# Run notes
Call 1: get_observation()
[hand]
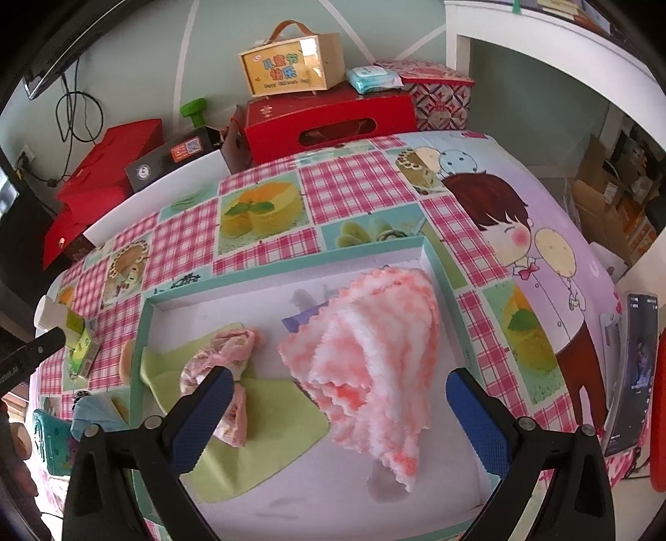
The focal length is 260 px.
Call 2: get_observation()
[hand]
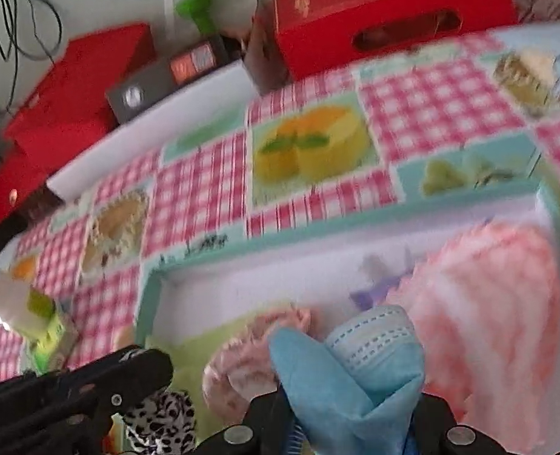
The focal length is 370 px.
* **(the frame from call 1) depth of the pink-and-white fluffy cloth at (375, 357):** 13.2 centimetres
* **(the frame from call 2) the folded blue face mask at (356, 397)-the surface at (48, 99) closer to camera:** the folded blue face mask at (356, 397)
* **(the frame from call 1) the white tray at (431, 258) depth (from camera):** 20.2 centimetres
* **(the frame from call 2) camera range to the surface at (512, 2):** 36.7 centimetres
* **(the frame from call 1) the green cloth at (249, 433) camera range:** 16.9 centimetres
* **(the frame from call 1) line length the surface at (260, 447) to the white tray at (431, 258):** 20.3 centimetres
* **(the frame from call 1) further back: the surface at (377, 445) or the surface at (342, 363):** the surface at (342, 363)
